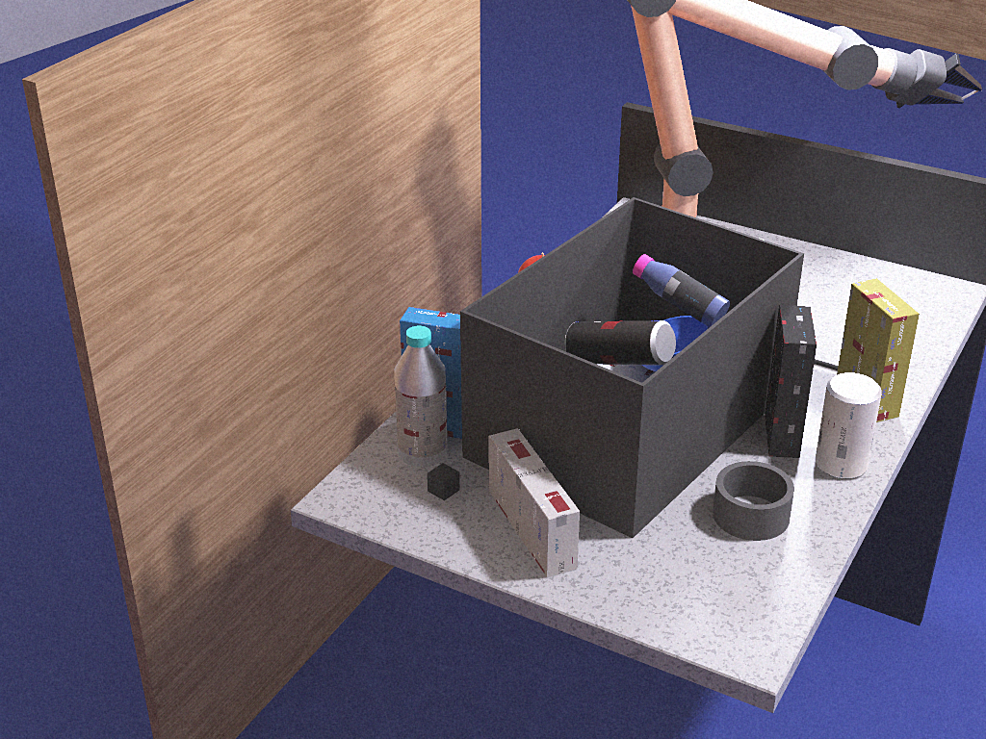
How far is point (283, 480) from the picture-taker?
2.246 m

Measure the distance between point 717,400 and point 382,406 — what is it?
87.5 centimetres

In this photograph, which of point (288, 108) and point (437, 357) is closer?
point (437, 357)

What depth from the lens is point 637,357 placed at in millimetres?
1673

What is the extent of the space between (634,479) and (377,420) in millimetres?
922

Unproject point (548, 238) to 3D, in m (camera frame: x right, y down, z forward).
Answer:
(0.149, -0.354, 3.783)

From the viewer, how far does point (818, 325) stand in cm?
206.7

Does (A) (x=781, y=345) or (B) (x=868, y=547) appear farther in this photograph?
(B) (x=868, y=547)

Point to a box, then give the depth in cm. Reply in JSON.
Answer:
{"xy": [879, 342], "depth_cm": 181.2}

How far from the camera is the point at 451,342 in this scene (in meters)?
1.756

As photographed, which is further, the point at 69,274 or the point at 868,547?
the point at 868,547

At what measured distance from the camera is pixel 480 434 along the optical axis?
1761 mm

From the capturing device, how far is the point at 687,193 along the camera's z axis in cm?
216.0

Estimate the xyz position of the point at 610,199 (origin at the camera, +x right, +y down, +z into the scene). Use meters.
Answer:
(0.334, -0.481, 3.972)

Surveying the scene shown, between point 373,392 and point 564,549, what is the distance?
35.08 inches

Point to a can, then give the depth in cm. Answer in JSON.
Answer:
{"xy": [621, 342], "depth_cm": 168.0}

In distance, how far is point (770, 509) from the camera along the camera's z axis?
5.389ft

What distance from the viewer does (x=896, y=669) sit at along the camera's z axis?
2465mm

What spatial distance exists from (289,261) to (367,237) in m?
0.212
